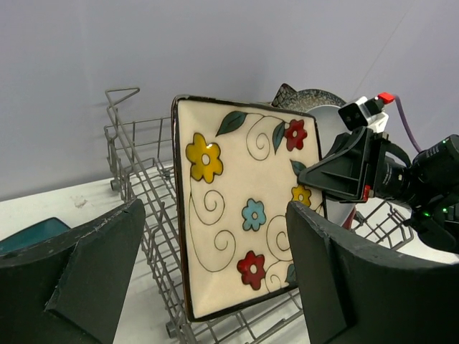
From the wrist camera view, is the floral square plate at [241, 154] on the gripper's left side?
Answer: No
What's the depth of the floral square plate at [241, 154] in this frame?
Answer: 307mm
